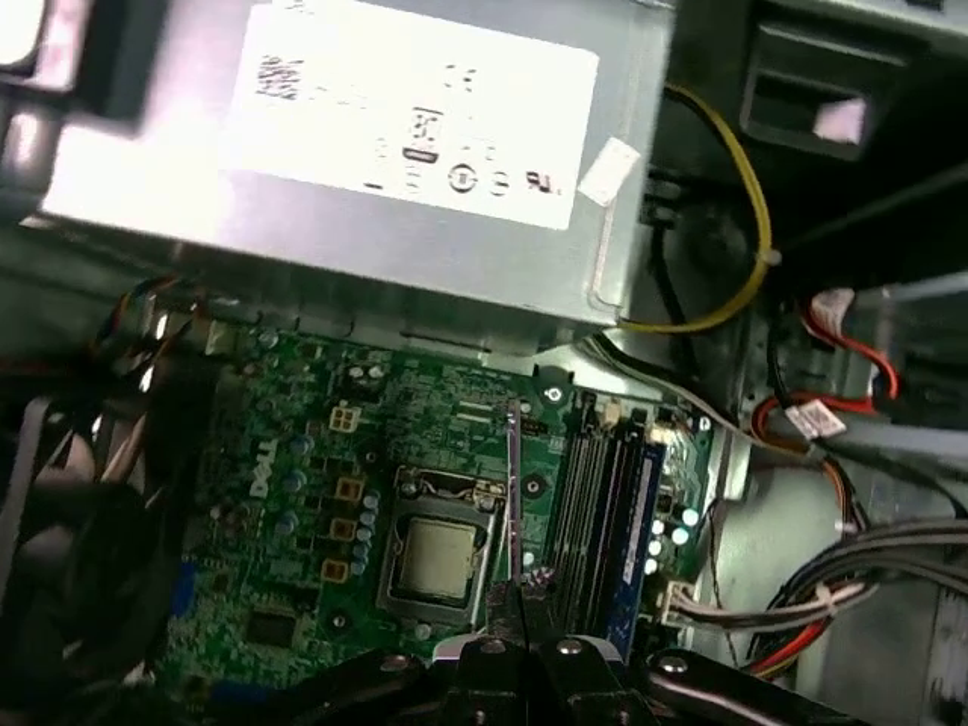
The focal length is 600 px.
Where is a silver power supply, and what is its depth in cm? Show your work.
Pixel: (410, 136)
Edges: (145, 113), (643, 181)
Size in the image = √((643 − 145)² + (181 − 113)²) = 503 px
Actual size ≈ 11.2 cm
Distance = focal length × actual size ÷ size in the image = 600 × 11.2 ÷ 503 = 13.4 cm
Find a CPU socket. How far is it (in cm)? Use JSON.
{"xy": [431, 552], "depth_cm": 26.7}
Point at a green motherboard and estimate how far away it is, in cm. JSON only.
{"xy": [304, 456], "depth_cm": 27.0}
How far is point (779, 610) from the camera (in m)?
0.231
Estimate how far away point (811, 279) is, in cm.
23.2
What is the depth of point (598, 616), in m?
0.268
